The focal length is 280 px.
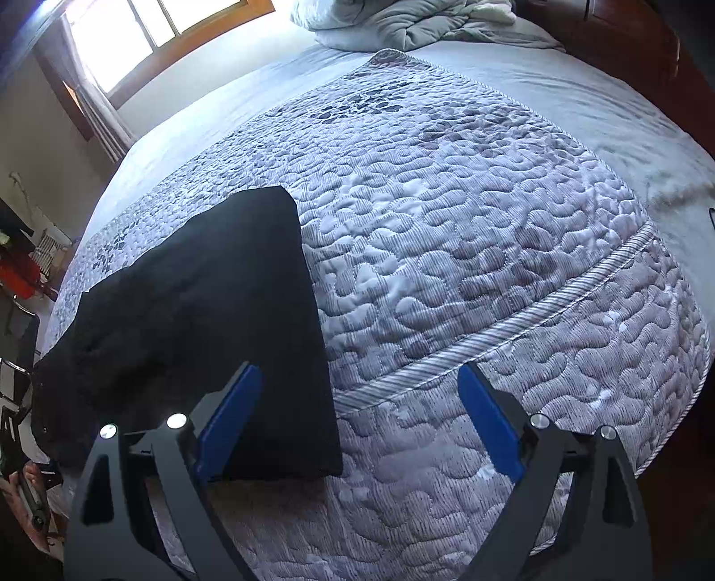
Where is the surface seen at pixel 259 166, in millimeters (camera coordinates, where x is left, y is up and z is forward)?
(139, 179, 339)

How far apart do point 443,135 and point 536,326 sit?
0.748 feet

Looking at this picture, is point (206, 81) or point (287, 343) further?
point (206, 81)

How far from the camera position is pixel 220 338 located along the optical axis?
13.8 cm

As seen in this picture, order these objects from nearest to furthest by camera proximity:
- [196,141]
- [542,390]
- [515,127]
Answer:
[542,390], [515,127], [196,141]

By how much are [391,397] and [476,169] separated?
0.683ft

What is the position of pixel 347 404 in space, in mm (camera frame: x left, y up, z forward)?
(7, -71, 167)

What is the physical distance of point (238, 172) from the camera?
14.00 inches

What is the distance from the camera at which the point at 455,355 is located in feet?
0.542

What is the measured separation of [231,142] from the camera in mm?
465

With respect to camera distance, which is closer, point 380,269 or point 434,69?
point 380,269

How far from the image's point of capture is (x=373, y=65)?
46.1 cm

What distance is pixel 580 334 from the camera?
139 millimetres

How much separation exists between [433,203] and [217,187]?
316 millimetres

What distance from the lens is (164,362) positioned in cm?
13.4

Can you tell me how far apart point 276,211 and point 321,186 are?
0.088 metres

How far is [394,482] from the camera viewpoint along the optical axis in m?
0.133

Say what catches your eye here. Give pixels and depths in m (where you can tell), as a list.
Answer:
- grey quilted bedspread [469,250]: 0.185 m
- crumpled pale grey duvet [415,22]
